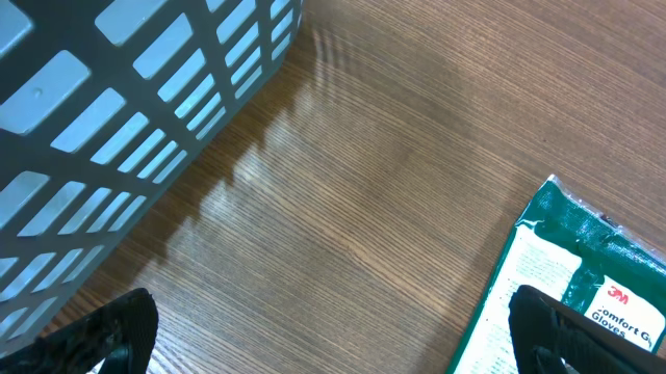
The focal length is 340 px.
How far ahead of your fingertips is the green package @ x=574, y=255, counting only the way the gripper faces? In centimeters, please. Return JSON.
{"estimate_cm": 13.7}
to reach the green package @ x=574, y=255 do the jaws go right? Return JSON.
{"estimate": true}
